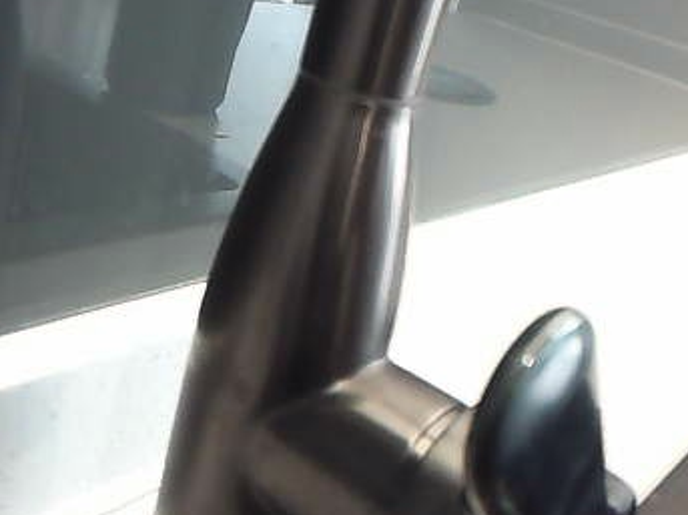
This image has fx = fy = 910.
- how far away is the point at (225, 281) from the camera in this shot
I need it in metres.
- About 0.179 metres
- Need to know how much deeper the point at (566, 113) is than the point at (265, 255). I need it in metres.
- About 0.324 metres
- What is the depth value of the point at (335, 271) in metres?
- About 0.173 metres
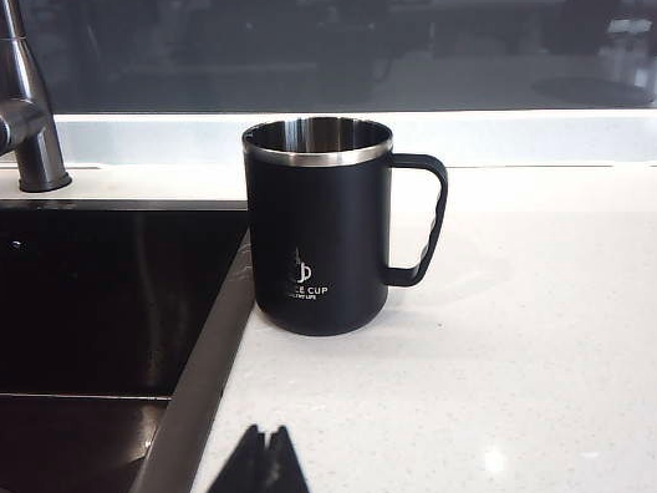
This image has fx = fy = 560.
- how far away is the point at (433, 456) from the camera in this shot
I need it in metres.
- About 0.246 metres
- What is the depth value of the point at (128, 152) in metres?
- About 0.615 metres
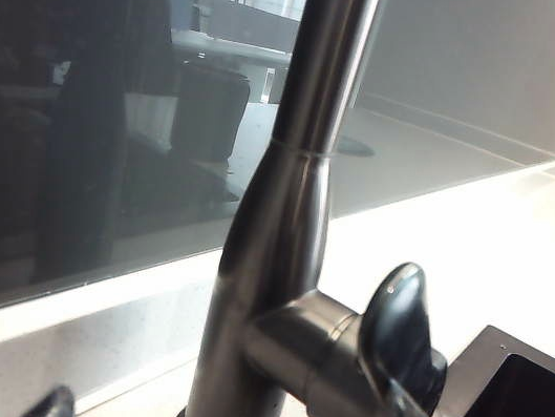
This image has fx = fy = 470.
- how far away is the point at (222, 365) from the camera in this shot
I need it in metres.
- About 0.188 metres
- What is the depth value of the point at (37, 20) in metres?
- About 0.166 metres
